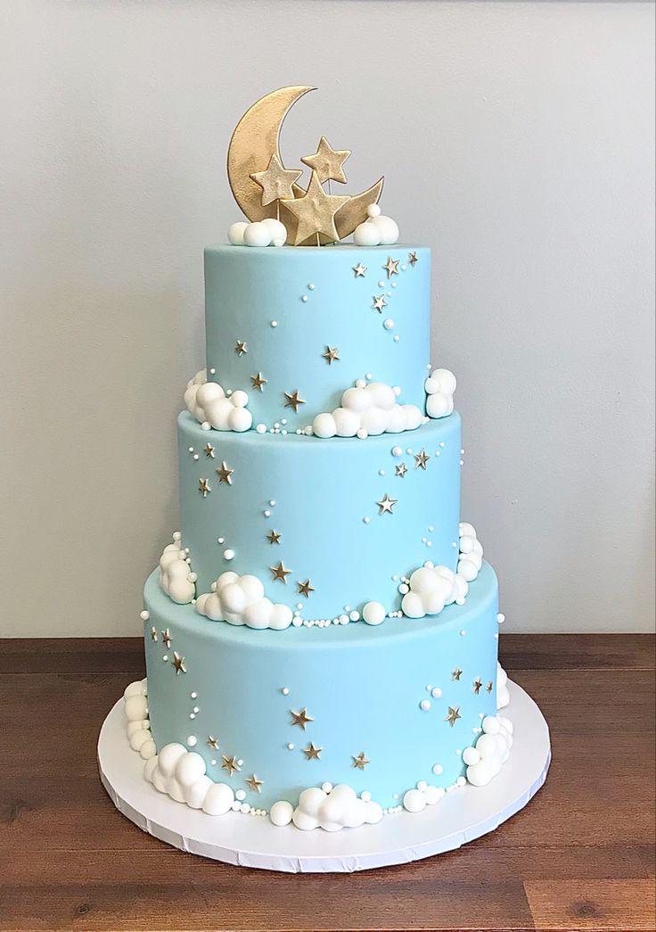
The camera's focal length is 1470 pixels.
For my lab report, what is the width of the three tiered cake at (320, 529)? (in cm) approximately 21.7 cm
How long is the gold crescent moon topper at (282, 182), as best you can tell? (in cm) approximately 11.8 cm
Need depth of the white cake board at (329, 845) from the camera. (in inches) approximately 41.2 in
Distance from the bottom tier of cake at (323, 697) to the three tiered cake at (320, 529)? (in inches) approximately 4.8 in
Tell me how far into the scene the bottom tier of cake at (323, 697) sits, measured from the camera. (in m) approximately 1.060 m
